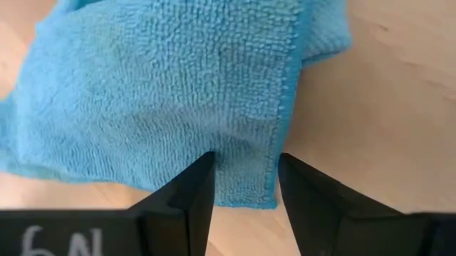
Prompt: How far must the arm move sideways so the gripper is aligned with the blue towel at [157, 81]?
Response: Left by 0.041m.

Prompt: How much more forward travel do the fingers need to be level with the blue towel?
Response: 0.013m.

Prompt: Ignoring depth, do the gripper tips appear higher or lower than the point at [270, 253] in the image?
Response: Higher.

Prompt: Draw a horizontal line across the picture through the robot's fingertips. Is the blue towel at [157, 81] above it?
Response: Yes.

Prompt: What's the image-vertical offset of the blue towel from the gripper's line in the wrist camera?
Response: Up by 0.038m.

